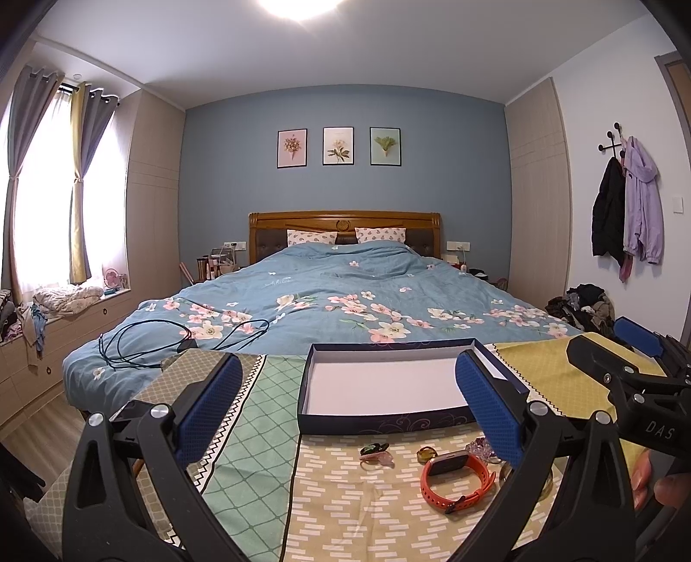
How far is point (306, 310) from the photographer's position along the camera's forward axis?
2.688 ft

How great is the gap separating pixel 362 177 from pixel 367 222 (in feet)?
1.49

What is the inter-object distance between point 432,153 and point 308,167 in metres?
1.22

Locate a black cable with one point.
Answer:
[173,342]

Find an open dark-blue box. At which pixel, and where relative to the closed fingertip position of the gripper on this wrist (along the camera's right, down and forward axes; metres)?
(384,421), offset (0.040, 0.122, 0.130)

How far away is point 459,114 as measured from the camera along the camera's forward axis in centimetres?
221.6

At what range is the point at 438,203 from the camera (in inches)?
94.56

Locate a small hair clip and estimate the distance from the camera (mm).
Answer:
(375, 451), 227 mm

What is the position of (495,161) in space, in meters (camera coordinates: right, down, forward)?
(1.549, -1.234, 2.289)

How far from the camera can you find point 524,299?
2.19 m

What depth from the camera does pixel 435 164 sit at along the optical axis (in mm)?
2330

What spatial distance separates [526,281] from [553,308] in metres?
0.81

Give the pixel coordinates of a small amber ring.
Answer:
(426, 454)

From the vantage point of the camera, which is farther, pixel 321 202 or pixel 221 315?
pixel 321 202

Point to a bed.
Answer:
(346, 302)

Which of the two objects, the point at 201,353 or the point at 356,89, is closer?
the point at 201,353

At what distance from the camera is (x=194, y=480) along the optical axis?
16.8 centimetres

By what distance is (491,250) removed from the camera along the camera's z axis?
247.4 centimetres

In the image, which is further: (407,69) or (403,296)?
(407,69)

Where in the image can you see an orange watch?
(458, 479)

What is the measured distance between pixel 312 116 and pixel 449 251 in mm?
1905

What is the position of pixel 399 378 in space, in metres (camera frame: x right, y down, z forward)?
(0.078, 0.153, 0.383)

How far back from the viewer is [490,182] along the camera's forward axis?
2.34 metres
